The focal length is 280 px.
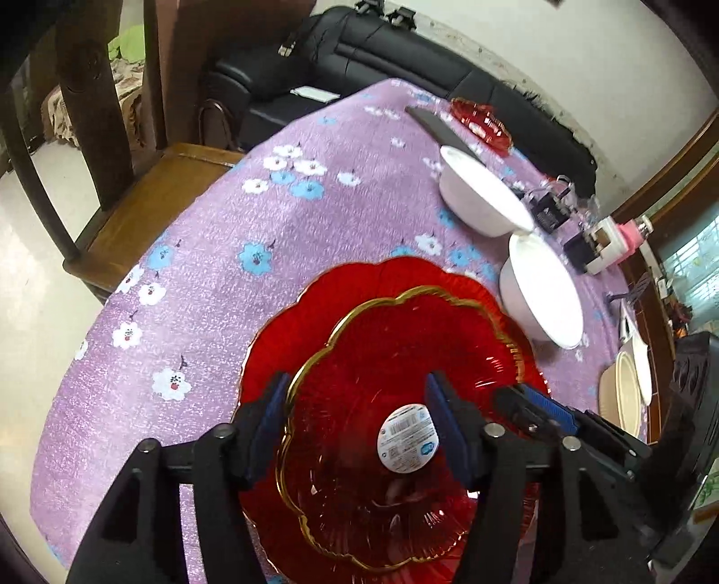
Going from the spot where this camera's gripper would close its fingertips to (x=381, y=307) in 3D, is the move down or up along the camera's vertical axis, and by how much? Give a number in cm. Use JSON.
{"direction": "up", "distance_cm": 3.3}

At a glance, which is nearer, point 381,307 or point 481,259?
point 381,307

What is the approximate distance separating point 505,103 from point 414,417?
1515 mm

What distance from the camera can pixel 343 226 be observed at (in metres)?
0.205

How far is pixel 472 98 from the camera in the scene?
990 millimetres

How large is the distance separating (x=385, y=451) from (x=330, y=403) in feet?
0.152

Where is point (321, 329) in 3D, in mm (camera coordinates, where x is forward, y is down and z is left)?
(125, 12, 17)

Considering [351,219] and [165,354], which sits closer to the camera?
[165,354]

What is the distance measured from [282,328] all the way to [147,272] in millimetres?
106

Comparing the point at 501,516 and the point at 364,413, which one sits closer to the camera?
the point at 501,516

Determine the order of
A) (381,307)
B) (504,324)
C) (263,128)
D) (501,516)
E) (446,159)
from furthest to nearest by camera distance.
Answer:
(263,128), (446,159), (504,324), (381,307), (501,516)

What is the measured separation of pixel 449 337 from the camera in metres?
0.155

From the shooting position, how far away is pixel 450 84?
967mm

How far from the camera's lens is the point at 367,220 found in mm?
220

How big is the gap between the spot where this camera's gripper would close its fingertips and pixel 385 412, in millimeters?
33

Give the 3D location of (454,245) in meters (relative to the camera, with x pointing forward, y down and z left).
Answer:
(0.256, -0.056, -0.094)

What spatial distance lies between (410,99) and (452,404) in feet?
1.726

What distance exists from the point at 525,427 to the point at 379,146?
11.81 inches

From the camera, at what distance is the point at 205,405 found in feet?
0.392

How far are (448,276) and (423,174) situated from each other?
0.180 meters

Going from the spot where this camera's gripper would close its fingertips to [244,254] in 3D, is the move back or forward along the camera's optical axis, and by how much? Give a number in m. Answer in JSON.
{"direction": "forward", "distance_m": 0.033}

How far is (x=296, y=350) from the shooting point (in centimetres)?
11.6

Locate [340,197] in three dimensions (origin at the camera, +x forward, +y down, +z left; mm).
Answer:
(215, -86, 15)

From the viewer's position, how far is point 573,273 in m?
0.371

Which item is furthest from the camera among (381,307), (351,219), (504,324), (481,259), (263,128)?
(263,128)

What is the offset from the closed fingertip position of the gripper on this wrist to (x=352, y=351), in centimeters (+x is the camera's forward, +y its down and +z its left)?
(-0.1, -1.1, 0.3)

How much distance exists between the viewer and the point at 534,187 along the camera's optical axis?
45.8 cm
